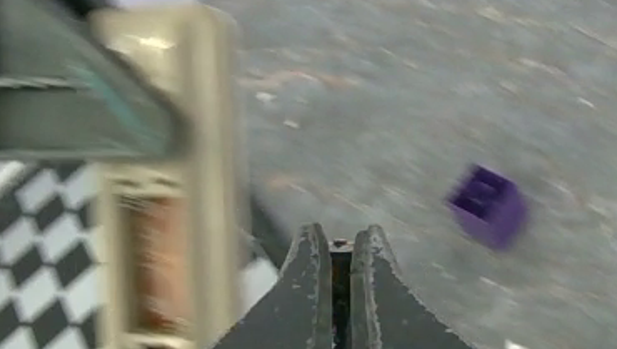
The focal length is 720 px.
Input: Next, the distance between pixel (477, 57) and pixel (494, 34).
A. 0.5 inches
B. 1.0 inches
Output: B
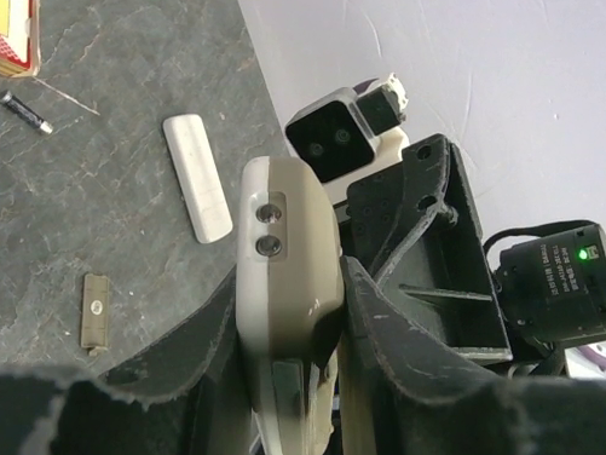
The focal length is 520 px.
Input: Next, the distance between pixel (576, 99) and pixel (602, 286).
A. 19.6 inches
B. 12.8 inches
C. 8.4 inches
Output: A
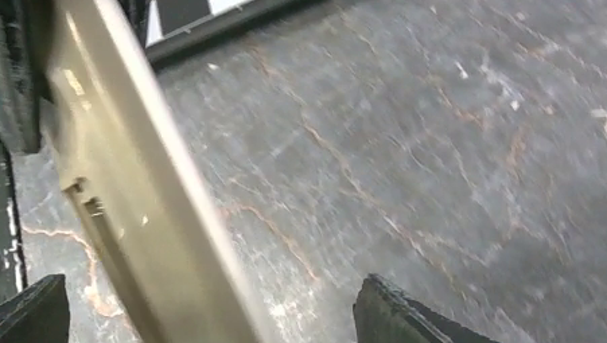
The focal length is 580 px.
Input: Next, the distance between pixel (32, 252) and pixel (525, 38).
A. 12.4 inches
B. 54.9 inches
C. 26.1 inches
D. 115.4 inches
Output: A
